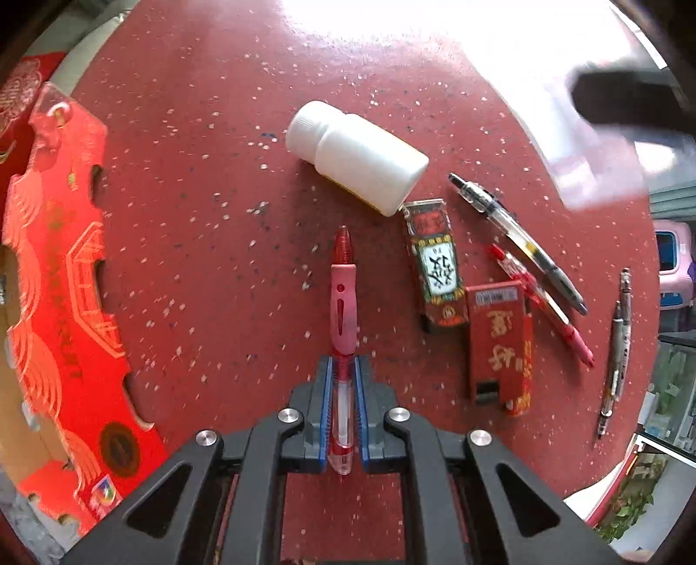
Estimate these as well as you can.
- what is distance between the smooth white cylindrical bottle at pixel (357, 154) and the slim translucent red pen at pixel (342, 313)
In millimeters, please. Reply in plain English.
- The smooth white cylindrical bottle at pixel (357, 154) and the slim translucent red pen at pixel (342, 313) sit about 66 millimeters from each other.
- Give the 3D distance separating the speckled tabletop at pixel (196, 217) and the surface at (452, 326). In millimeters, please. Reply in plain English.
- The distance of the speckled tabletop at pixel (196, 217) from the surface at (452, 326) is about 147 millimeters.
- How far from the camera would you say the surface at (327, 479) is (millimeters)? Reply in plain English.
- Looking through the camera, the surface at (327, 479) is about 132 millimeters away.
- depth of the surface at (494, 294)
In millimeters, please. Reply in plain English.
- The z-distance from the camera to the surface at (494, 294) is 122 millimeters.
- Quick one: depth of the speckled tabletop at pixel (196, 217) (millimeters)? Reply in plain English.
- The speckled tabletop at pixel (196, 217) lies at roughly 126 millimeters from the camera.
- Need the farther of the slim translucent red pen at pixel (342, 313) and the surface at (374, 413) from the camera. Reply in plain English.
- As for the slim translucent red pen at pixel (342, 313) and the surface at (374, 413), the farther away is the slim translucent red pen at pixel (342, 313).
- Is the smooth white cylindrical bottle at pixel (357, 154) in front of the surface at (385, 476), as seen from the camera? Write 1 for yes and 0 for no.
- 1
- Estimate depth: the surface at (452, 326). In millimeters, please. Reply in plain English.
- The surface at (452, 326) has a depth from the camera of 127 millimeters.
